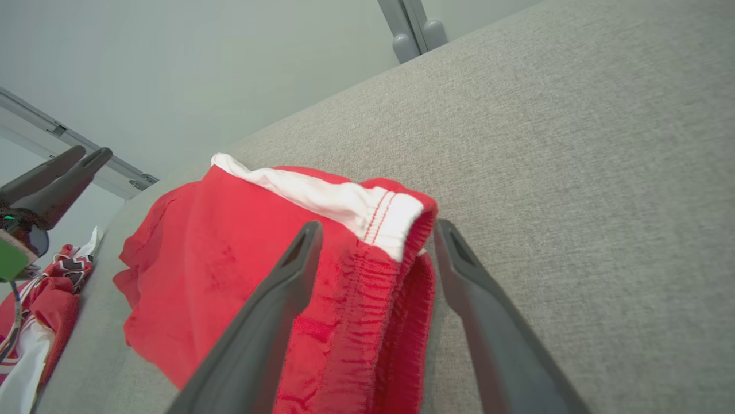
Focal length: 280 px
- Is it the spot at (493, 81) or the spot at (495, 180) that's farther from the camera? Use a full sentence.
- Out of the spot at (493, 81) and the spot at (495, 180), the one further from the camera is the spot at (493, 81).
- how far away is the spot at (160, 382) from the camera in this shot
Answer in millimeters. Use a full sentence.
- The spot at (160, 382) is at a depth of 208 mm.
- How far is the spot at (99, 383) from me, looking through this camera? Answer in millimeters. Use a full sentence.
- Looking through the camera, the spot at (99, 383) is about 248 mm away.
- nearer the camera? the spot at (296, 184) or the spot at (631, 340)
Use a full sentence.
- In this photo, of the spot at (296, 184) and the spot at (631, 340), the one closer to the camera is the spot at (631, 340).
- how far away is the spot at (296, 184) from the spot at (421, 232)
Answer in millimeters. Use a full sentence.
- The Euclidean distance from the spot at (421, 232) to the spot at (296, 184) measures 92 mm.
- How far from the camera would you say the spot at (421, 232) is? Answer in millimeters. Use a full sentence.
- The z-distance from the camera to the spot at (421, 232) is 119 mm.
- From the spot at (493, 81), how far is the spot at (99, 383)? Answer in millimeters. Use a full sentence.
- In the real scene, the spot at (493, 81) and the spot at (99, 383) are separated by 431 mm, point to point.
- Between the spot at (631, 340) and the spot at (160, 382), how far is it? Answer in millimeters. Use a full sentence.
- As the crow flies, the spot at (160, 382) to the spot at (631, 340) is 290 mm.
